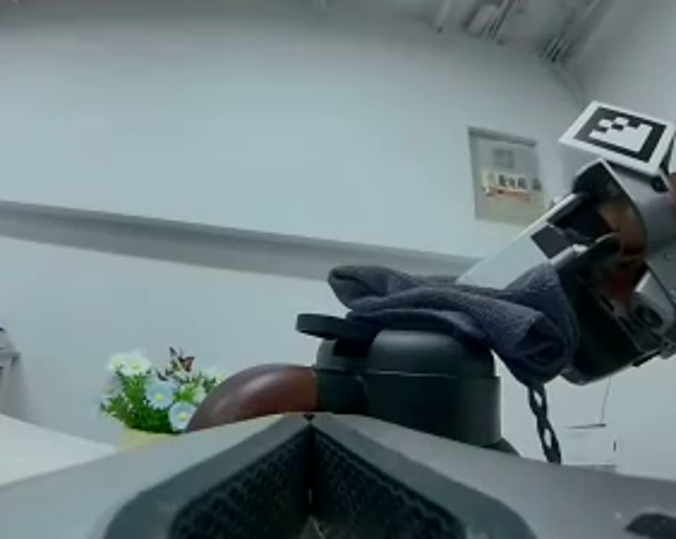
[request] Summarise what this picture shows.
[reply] A gripper's-eye view of a room shows a dark cloth over a black object with a brown handle, with another robotic gripper on the right, flowers on the left and a pale wall behind.
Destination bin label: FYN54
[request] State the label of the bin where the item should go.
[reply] The item should go in the bin labelled FYN54.
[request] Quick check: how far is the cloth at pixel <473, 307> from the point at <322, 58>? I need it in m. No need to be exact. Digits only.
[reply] 2.2
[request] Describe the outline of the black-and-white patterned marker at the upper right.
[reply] The marker is a flat, four-sided panel that looks like a tilted square.
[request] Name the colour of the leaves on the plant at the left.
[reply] Bright green
